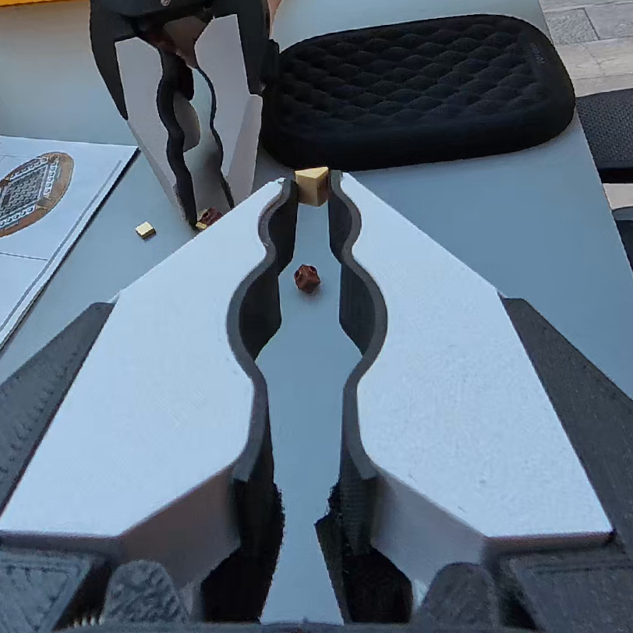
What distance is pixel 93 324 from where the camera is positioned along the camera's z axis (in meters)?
0.09

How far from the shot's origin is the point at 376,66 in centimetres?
37.5

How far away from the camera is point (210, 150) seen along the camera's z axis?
0.37 metres

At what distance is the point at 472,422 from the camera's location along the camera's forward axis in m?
0.08

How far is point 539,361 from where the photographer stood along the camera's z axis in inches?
3.39
